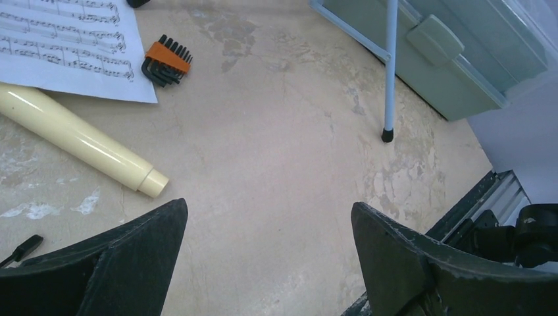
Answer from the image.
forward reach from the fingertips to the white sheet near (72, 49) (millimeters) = 201
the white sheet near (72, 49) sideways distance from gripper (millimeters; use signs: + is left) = 213
